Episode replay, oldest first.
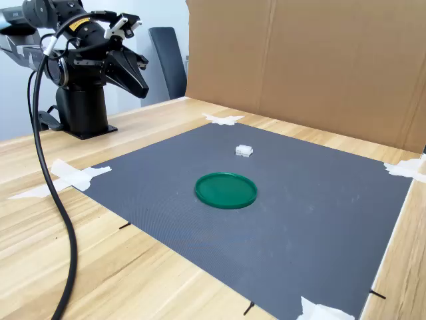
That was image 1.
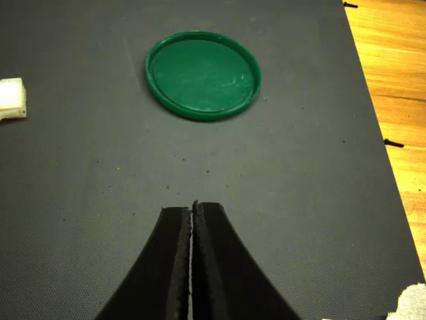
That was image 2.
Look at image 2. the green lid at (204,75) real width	97 mm
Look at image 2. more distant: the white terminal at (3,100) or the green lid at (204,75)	The green lid
